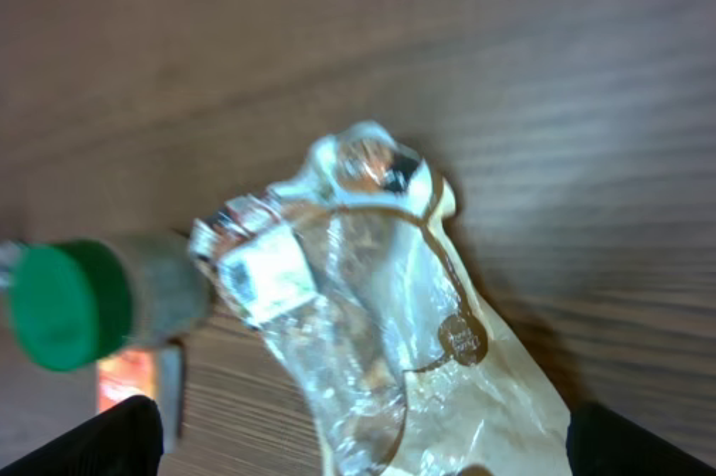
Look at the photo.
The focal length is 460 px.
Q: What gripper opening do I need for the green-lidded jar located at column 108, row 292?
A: 5.8 cm
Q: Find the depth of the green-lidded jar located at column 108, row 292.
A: 22.0 cm
